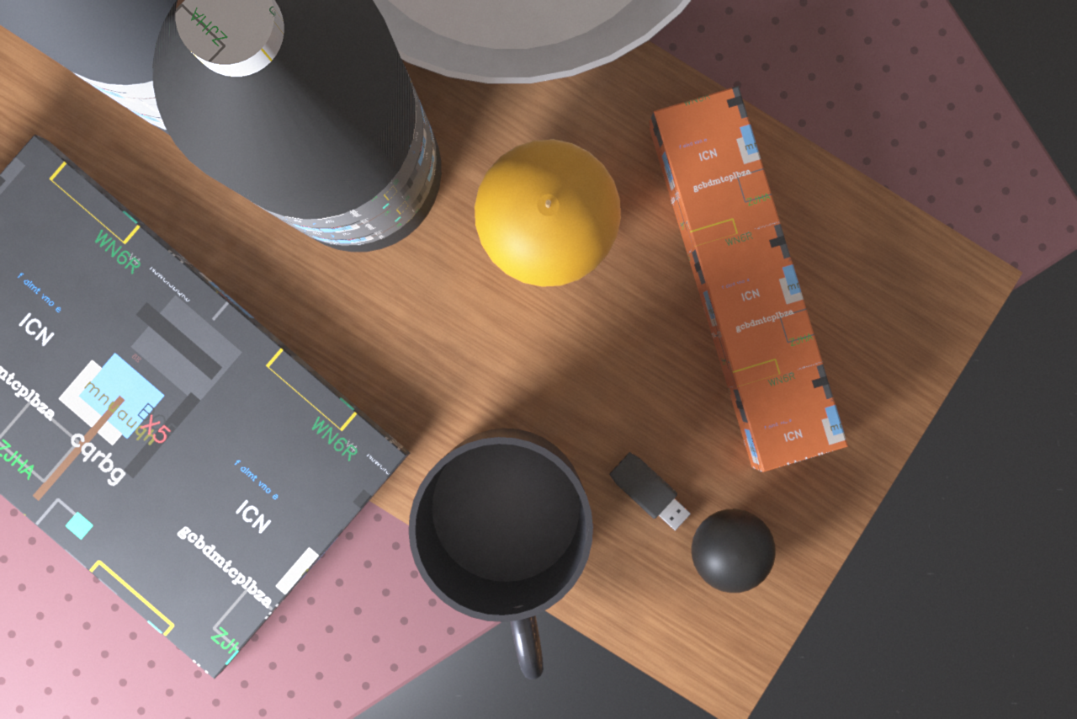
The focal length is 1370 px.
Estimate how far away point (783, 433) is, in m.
0.69
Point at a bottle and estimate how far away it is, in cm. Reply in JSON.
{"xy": [300, 114], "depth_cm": 46.1}
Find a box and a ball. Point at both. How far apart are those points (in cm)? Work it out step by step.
Box: pixel (163, 418), depth ≈ 70.5 cm
Ball: pixel (733, 551), depth ≈ 68.2 cm
Difference in the image plane ≈ 29.6 cm
Depth difference = 70.5 − 68.2 = 2.3 cm
Total distance = √(difference in the image plane² + depth difference²) = √(29.6² + 2.3²) = 29.7 cm
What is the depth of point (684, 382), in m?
0.73
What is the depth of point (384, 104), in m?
0.49
